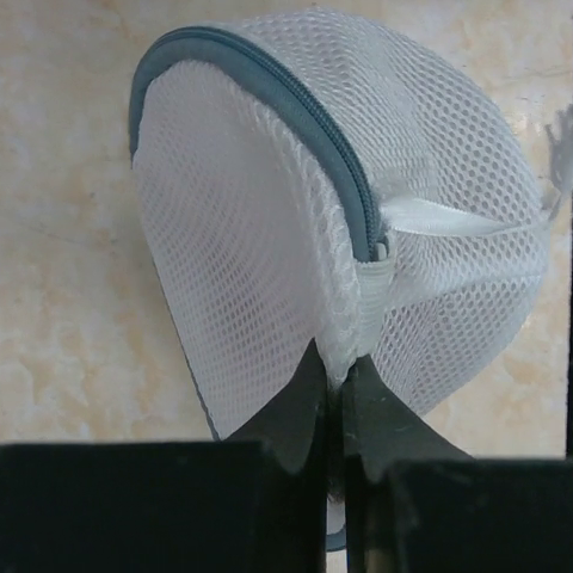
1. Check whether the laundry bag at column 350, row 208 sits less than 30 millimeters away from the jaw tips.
no
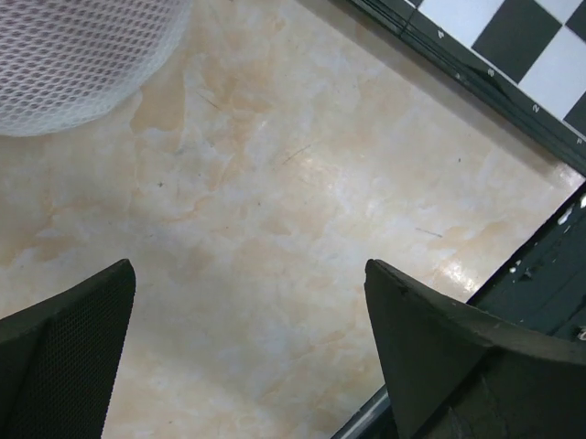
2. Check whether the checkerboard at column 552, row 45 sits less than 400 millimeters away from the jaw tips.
yes
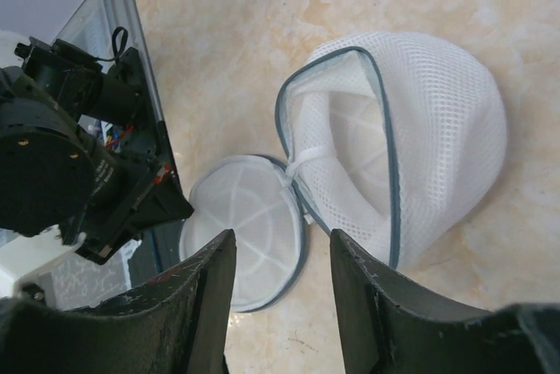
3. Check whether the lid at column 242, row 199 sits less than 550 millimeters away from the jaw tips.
yes
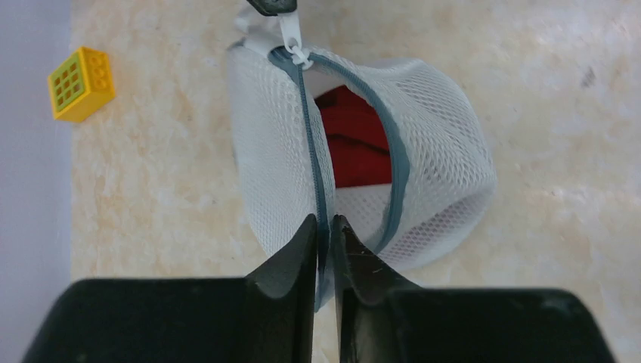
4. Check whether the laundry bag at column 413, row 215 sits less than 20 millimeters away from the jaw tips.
no
